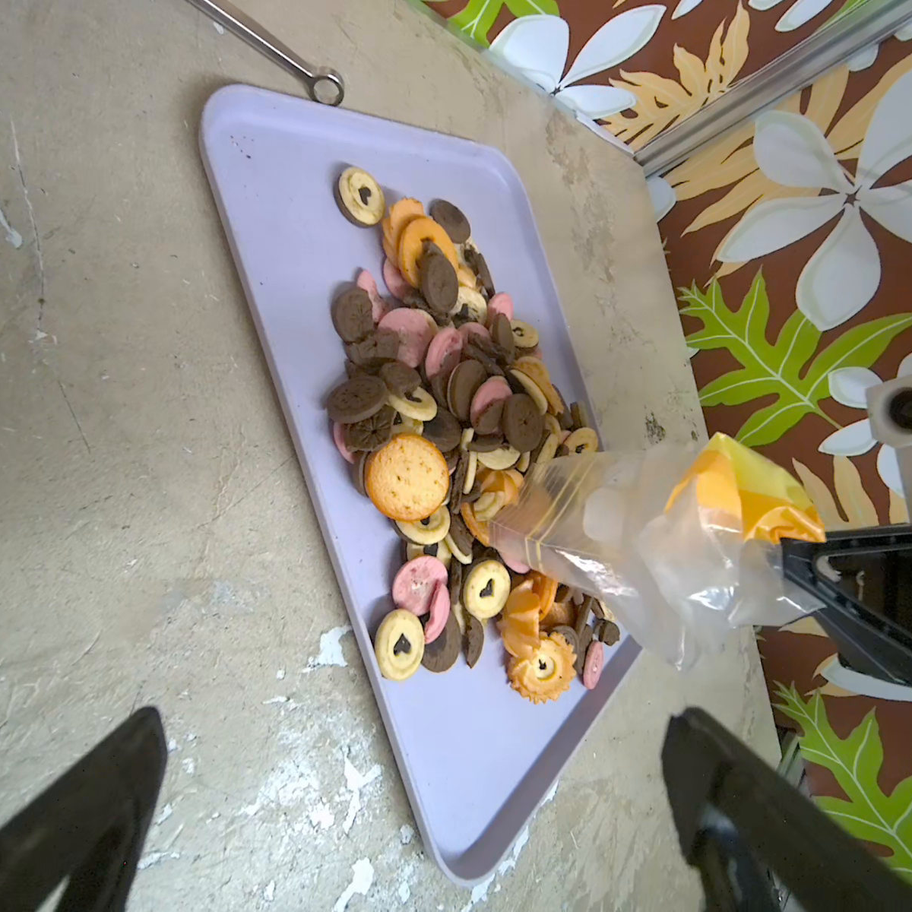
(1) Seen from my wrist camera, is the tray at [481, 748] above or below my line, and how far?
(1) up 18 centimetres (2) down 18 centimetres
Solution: (2)
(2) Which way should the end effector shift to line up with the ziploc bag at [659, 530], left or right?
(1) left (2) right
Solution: (2)
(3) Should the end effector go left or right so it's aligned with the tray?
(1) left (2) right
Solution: (2)
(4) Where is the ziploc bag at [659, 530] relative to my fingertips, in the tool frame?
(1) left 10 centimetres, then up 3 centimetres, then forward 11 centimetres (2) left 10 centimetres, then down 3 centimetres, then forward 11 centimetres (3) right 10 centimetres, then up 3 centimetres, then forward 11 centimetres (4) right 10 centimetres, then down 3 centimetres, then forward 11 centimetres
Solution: (4)
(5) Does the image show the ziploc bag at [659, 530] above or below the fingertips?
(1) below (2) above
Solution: (2)
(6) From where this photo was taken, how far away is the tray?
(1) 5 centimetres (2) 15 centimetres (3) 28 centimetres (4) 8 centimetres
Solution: (3)
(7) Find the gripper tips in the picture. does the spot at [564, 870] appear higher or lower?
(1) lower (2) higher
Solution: (1)
